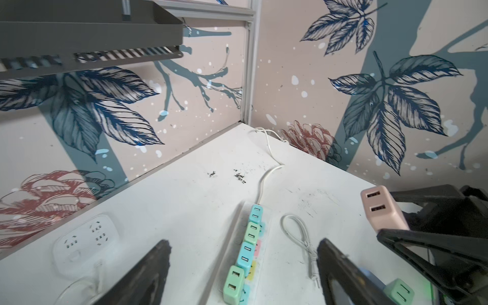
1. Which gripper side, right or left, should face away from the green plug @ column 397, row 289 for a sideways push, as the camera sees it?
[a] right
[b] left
b
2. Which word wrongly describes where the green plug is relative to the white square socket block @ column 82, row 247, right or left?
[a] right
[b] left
b
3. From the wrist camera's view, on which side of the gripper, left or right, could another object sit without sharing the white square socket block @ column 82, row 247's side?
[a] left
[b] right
b
